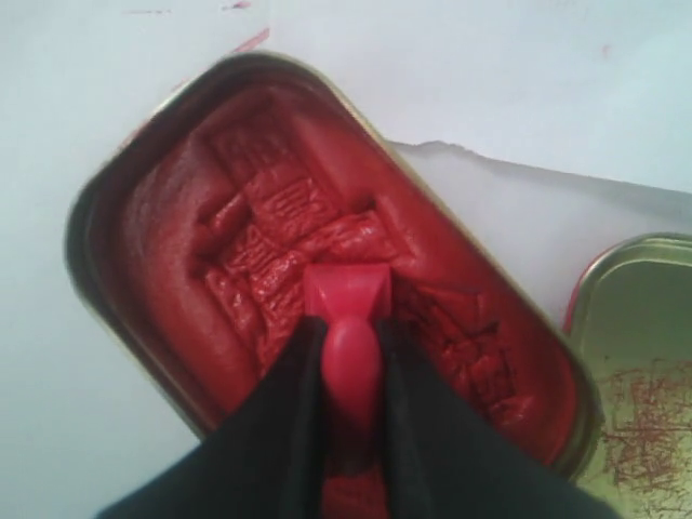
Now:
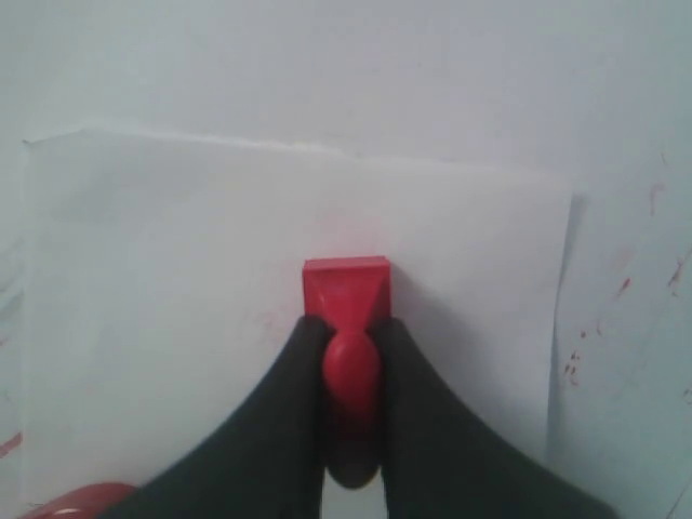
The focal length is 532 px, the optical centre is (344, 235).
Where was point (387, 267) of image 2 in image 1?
moved
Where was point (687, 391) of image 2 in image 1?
out of view
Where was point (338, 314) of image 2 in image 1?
moved
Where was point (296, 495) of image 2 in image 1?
on the gripper
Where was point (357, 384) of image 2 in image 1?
moved
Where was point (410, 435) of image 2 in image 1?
on the gripper
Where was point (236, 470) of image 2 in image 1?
on the gripper
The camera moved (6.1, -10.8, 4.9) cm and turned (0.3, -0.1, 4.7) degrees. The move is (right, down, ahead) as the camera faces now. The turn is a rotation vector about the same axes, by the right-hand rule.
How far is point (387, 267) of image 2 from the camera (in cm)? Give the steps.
Same point in image 1: it moved, so can't triangulate
Estimated depth: about 11.4 cm
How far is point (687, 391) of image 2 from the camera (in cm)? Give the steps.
Same point in image 1: out of view, so can't triangulate
Estimated depth: about 12.9 cm
